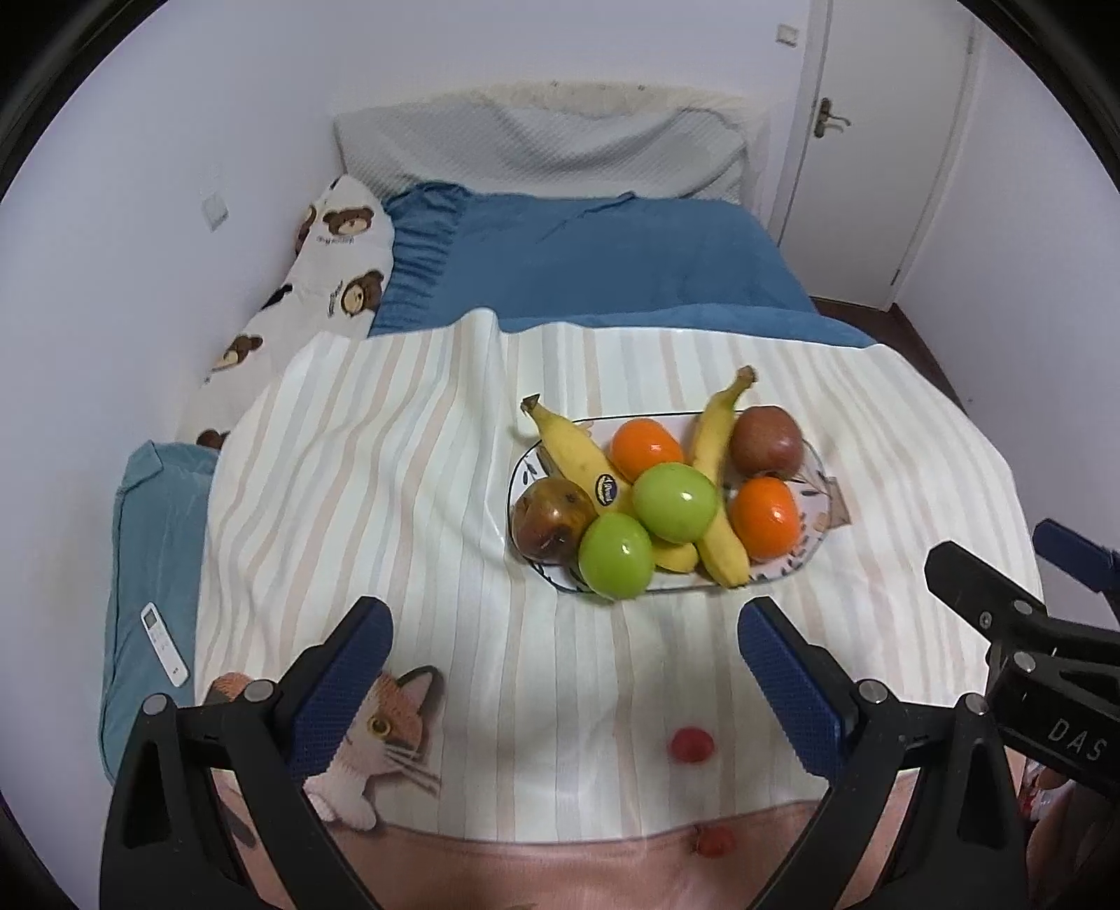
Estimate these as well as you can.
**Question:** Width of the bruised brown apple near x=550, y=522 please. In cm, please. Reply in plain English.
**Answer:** The width across the bruised brown apple near x=550, y=522 works out to 5.8 centimetres.

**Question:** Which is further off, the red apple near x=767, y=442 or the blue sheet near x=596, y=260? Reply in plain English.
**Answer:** From the camera's viewpoint, the farther of the red apple near x=767, y=442 and the blue sheet near x=596, y=260 is the blue sheet.

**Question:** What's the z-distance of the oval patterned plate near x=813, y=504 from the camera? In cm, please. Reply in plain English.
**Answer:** The oval patterned plate near x=813, y=504 lies at roughly 32.5 centimetres from the camera.

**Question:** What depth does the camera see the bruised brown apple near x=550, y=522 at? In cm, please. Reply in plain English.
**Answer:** The bruised brown apple near x=550, y=522 lies at roughly 30.1 centimetres from the camera.

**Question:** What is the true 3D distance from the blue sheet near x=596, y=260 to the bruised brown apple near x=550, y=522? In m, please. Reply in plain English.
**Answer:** The actual distance between the blue sheet near x=596, y=260 and the bruised brown apple near x=550, y=522 is close to 1.006 metres.

